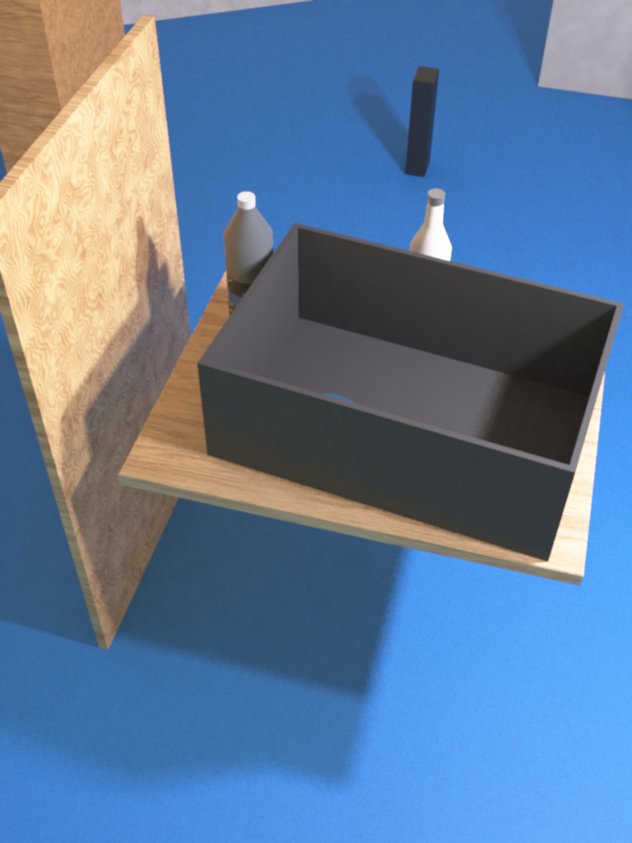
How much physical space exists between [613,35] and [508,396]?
235.3 centimetres

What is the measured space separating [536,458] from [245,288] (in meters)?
0.655

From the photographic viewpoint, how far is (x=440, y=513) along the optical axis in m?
1.608

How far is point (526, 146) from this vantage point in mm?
3554

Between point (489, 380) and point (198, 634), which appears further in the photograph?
point (198, 634)

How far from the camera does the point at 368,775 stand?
78.19 inches

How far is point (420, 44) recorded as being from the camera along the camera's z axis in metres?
4.064

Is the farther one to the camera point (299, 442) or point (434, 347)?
point (434, 347)

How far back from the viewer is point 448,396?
183.5 centimetres

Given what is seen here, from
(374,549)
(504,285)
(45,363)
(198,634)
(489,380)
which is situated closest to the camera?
(45,363)

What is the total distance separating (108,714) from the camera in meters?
2.071

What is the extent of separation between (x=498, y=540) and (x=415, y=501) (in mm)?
145

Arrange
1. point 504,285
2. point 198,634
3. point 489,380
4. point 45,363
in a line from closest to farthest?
point 45,363 → point 504,285 → point 489,380 → point 198,634

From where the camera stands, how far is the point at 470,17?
4.231 metres

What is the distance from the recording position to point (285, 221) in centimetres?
323.8

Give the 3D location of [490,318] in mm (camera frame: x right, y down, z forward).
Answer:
(314, -185, 1799)

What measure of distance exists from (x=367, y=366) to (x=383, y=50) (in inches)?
100.68

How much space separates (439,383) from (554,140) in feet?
6.742

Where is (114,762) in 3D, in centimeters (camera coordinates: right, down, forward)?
(-40.2, 68.1, 200.0)

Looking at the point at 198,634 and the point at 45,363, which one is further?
the point at 198,634

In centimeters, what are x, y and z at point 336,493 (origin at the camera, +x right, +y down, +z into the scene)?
(3.4, 12.0, 167.6)

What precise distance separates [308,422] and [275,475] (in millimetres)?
167

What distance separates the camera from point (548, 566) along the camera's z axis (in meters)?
1.584
